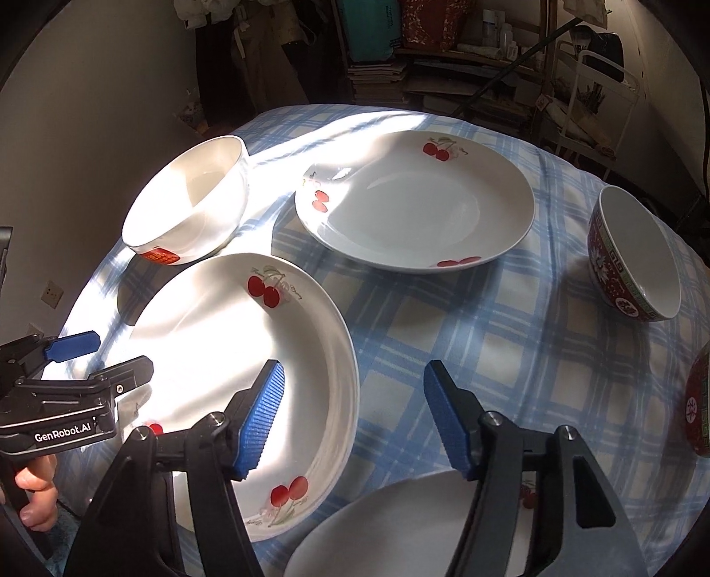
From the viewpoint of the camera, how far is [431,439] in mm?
132

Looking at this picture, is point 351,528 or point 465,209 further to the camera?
point 465,209

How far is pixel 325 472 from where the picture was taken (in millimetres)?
111

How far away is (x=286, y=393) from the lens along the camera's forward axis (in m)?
0.155

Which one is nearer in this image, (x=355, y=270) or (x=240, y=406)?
(x=240, y=406)

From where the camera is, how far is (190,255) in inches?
7.37

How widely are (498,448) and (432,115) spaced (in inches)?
15.45

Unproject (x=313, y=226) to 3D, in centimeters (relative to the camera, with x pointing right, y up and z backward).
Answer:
(-2.8, 4.6, -17.9)

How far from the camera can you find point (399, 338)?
160mm

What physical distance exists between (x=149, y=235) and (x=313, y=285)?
185 millimetres

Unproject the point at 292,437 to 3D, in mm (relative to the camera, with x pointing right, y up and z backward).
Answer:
(-36, -83, -141)

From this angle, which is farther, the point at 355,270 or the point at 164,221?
the point at 164,221

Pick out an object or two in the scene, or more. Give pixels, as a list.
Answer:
- red patterned bowl [635, 262]
- cart [595, 89]

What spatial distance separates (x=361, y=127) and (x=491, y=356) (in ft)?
0.986

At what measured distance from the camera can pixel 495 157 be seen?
0.201 meters

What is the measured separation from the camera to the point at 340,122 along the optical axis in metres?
0.314

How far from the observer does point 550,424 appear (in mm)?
120
